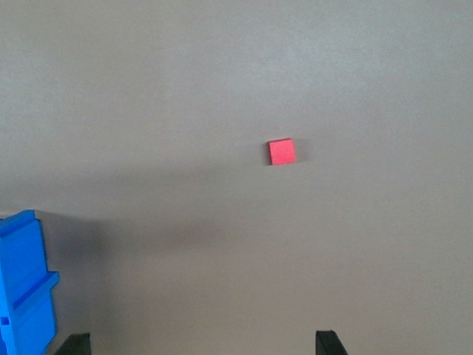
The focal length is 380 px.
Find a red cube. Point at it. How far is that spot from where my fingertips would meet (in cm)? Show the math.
Where the fingertips would meet: at (204, 338), depth ≈ 16.4 cm
Red cube: at (282, 150), depth ≈ 57.8 cm
Ahead = object depth - fingertip depth = 57.8 - 16.4 = 41.4 cm
Right of the fingertips ≈ 9.1 cm
Down from the fingertips ≈ -13.5 cm
Straight-line distance = sqrt(ahead^2 + right^2 + down^2) = sqrt(41.4^2 + 9.1^2 + (-13.5)^2) = 44.5 cm
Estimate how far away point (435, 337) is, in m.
0.674
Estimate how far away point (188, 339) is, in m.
0.698
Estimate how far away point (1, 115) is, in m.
0.613
